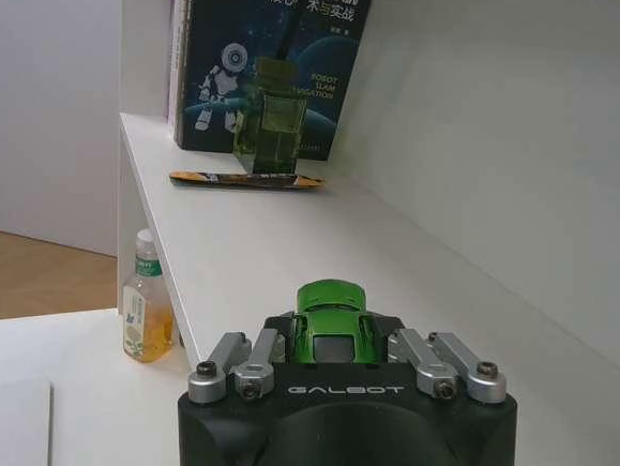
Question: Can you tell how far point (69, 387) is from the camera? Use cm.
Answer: 57.0 cm

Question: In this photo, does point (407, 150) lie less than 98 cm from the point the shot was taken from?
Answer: Yes

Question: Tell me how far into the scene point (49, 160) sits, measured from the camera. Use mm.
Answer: 2020 mm

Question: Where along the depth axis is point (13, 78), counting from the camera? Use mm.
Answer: 1852 mm

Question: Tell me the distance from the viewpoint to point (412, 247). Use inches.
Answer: 14.1 in

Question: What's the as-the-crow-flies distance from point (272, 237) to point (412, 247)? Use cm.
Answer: 12.2 cm

